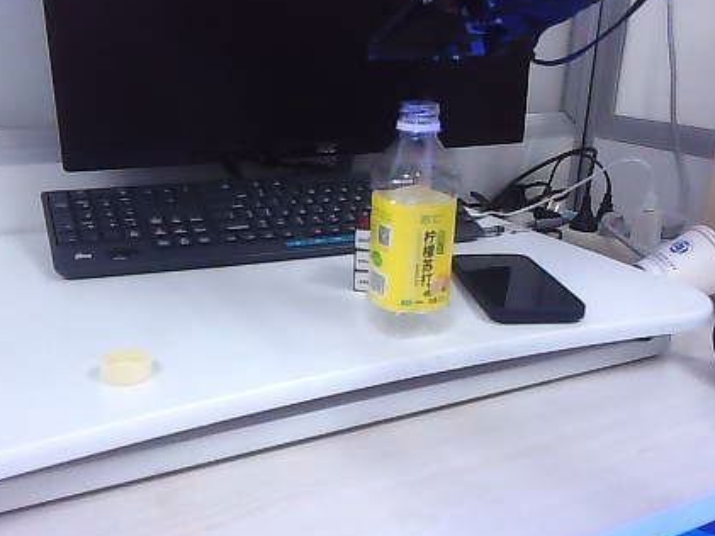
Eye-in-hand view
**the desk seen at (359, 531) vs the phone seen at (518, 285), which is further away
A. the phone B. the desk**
A

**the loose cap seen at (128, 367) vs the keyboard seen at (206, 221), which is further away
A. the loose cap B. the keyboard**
B

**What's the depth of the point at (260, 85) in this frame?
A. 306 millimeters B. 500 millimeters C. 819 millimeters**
C

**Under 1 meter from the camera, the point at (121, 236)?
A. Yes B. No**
A

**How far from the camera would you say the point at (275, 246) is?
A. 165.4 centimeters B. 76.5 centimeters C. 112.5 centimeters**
B

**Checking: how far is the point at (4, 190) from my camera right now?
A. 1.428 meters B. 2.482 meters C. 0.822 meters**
C

